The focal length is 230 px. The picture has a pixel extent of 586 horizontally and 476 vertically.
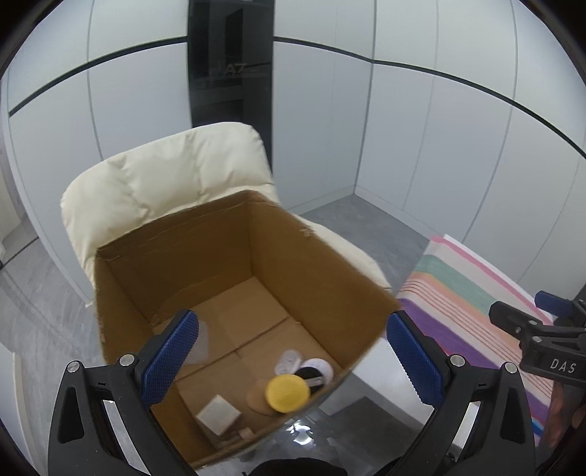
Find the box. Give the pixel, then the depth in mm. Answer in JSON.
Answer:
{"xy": [330, 278], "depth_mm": 287}

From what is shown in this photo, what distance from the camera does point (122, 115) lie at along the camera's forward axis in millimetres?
505

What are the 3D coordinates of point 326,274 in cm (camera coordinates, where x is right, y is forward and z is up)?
(4.5, 28.9, -3.4)

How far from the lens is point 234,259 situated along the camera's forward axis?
1.427 feet

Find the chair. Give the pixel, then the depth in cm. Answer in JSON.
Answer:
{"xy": [165, 176], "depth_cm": 42.0}

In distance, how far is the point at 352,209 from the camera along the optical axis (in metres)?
1.491

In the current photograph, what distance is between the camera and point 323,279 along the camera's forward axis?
0.297 metres

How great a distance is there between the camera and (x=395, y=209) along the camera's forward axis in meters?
1.421

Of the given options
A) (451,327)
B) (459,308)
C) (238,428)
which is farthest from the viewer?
(459,308)

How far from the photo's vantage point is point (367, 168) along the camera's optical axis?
57.42 inches

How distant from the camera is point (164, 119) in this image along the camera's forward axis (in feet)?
2.052

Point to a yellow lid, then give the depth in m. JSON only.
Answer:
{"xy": [288, 394], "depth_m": 0.246}

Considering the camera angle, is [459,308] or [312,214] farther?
[312,214]

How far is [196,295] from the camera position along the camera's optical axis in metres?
0.418

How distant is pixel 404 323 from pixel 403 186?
1447 mm

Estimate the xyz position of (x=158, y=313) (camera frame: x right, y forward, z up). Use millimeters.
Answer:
(-263, 375, -131)

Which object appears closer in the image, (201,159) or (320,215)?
(201,159)

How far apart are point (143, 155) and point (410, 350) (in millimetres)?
540

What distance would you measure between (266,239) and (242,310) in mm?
156

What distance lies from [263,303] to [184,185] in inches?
12.38
